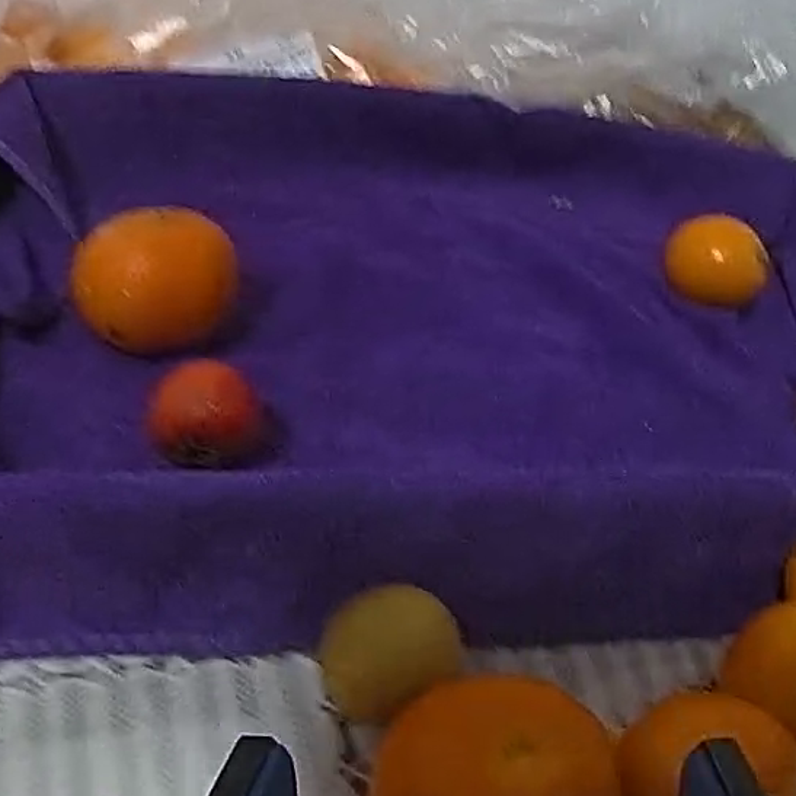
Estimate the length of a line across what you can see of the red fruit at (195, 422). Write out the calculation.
Actual size ≈ 2.3 cm
Edges: (158, 447), (252, 387)
Size in the image = √((252 − 158)² + (447 − 387)²) = 112 px
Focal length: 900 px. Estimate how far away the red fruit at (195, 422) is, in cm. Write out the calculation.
Distance = focal length × actual size / size in the image = 900 × 2.3 / 112 = 18.5 cm
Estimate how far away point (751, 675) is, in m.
0.160
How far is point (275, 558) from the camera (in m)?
0.145
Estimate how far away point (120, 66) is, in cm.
26.3
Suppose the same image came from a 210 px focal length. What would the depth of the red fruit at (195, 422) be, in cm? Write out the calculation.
Distance = focal length × actual size / size in the image = 210 × 2.3 / 112 = 4.3 cm
